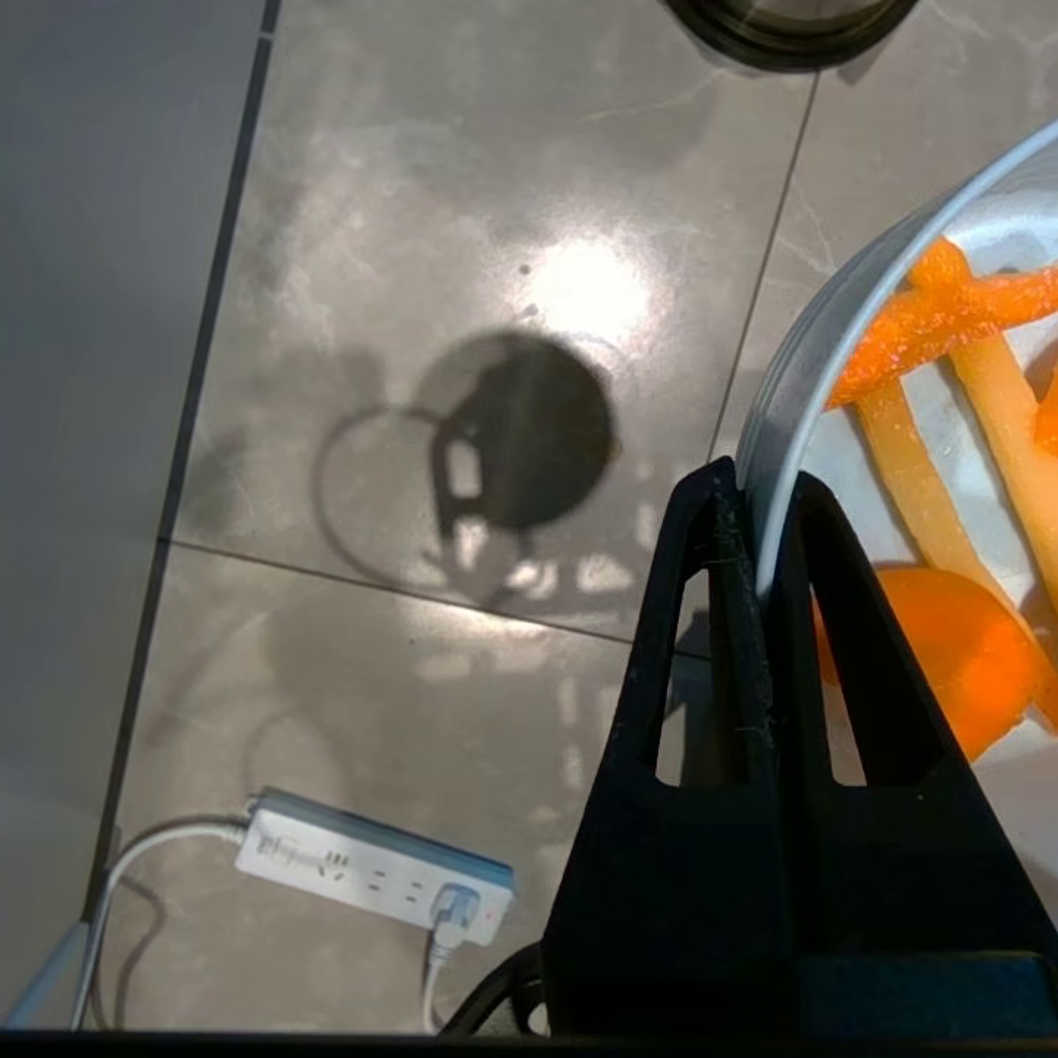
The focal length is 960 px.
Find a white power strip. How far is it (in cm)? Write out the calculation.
Pixel: (344, 857)
Opposite edges: (248, 827), (508, 907)
Size in pixels = √((508 − 248)² + (907 − 827)²) = 272 px
Actual size ≈ 20.7 cm
Distance from the camera = focal length × actual size / size in pixels = 960 × 20.7 / 272 = 73.1 cm
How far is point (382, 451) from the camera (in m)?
0.70
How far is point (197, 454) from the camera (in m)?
0.68
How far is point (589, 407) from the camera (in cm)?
72.0
